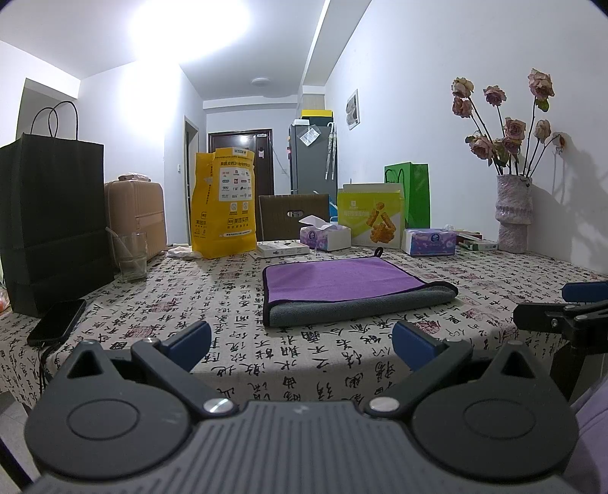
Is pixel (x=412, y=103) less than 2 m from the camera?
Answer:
yes
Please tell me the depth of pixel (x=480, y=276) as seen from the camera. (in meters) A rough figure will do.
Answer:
Its depth is about 0.51 m.
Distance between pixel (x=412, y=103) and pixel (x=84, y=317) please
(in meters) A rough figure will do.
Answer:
Looks like 1.75 m.
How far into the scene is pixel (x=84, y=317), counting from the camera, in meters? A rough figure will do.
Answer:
Somewhere near 0.34 m.
